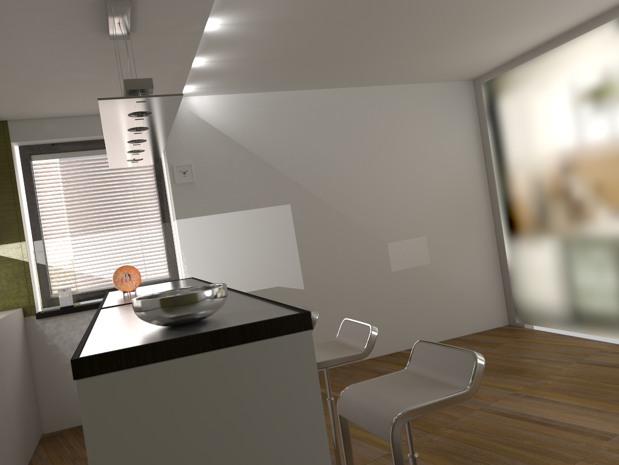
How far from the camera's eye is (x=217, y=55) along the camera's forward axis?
3972mm

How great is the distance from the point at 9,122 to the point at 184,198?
157 cm

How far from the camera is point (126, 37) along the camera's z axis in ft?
10.2

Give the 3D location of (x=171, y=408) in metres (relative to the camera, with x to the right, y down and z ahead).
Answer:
(-0.38, 0.48, 1.46)

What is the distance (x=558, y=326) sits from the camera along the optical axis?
5.26 meters

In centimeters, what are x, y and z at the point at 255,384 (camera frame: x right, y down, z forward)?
(-16, 43, 154)

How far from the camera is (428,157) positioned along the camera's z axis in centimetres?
574

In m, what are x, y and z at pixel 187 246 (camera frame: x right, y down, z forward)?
(-1.11, 0.13, 4.88)

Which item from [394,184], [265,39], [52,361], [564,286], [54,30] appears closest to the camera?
[54,30]

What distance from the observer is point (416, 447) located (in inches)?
126

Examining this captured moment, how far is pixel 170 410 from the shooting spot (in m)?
1.46

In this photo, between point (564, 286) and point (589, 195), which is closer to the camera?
point (589, 195)

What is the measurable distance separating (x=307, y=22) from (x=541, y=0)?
171 centimetres

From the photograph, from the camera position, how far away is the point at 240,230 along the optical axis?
5.04 m

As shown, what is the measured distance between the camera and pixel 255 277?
5.07 meters

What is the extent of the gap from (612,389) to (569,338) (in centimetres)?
149

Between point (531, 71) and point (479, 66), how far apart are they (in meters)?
0.52

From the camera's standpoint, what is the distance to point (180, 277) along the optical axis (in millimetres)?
5247

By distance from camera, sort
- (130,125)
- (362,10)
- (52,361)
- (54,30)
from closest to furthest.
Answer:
1. (130,125)
2. (54,30)
3. (362,10)
4. (52,361)

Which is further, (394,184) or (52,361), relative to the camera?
(394,184)

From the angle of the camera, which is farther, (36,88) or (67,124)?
(67,124)

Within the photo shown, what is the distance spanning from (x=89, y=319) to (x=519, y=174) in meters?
4.35

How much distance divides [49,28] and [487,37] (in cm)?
337
